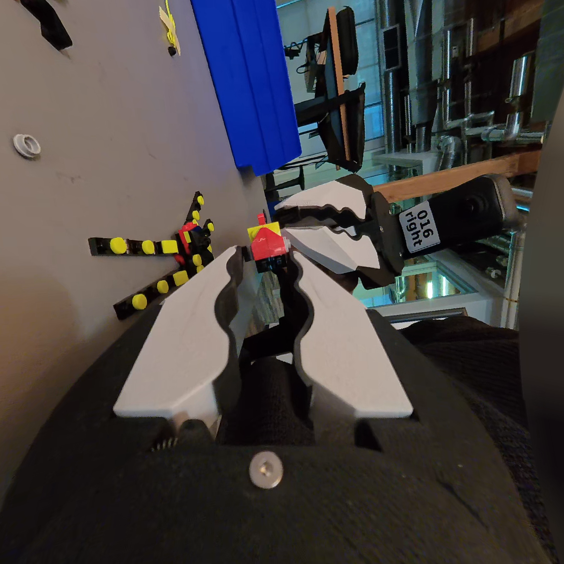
the black-and-yellow legged model near x=167, y=251 z-depth: 17.1 cm
the grey table near x=87, y=116 distance from lens: 13.5 cm
greater camera distance (the spot at x=253, y=381, the spot at x=125, y=196): The spot at x=253, y=381
